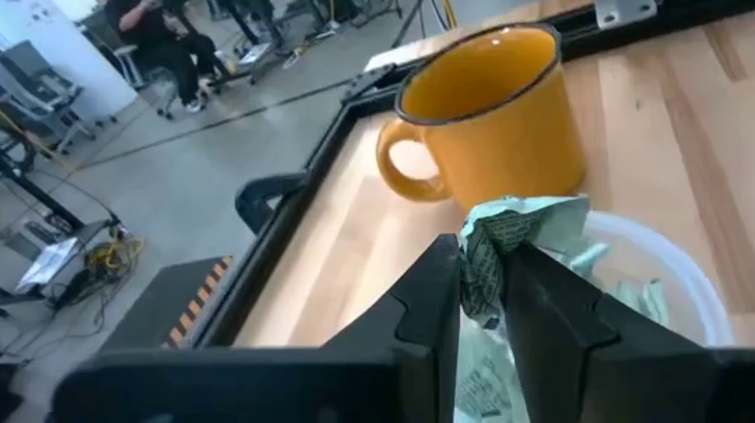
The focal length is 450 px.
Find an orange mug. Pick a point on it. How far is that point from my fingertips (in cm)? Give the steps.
Where the fingertips would meet: at (482, 255), depth ≈ 11.0 cm
Orange mug: at (494, 73), depth ≈ 32.4 cm
Ahead = object depth - fingertip depth = 32.4 - 11.0 = 21.4 cm
Right of the fingertips ≈ 2.9 cm
Down from the fingertips ≈ -9.3 cm
Straight-line distance = √(ahead² + right² + down²) = √(21.4² + 2.9² + (-9.3)²) = 23.5 cm
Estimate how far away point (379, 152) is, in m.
0.314
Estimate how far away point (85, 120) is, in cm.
432.3
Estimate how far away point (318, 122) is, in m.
2.858
